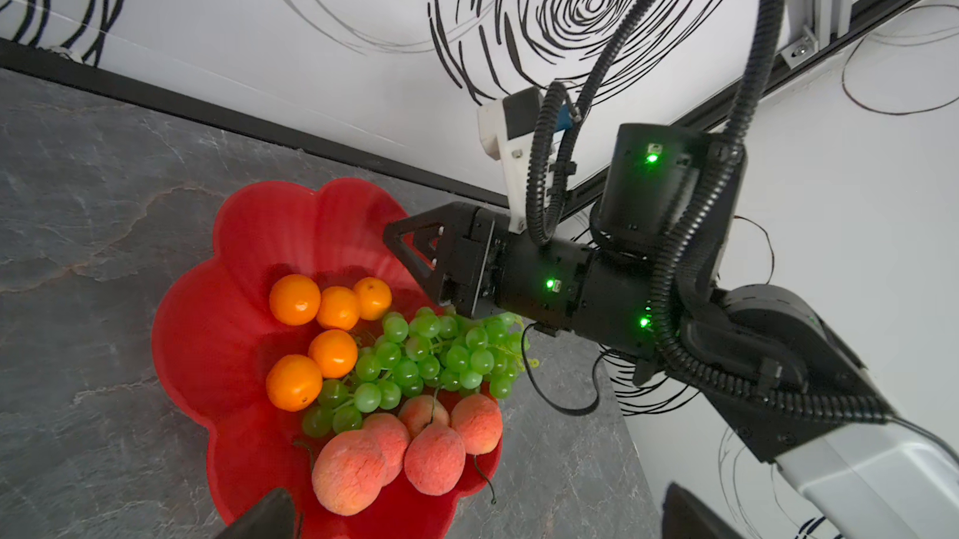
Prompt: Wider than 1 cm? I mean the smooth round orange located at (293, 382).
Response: yes

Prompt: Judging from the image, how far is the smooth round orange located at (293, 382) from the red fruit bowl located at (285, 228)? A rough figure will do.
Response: about 10 cm

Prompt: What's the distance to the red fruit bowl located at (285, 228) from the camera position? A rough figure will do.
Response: about 28 cm

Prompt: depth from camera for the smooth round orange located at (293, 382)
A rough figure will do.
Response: about 25 cm

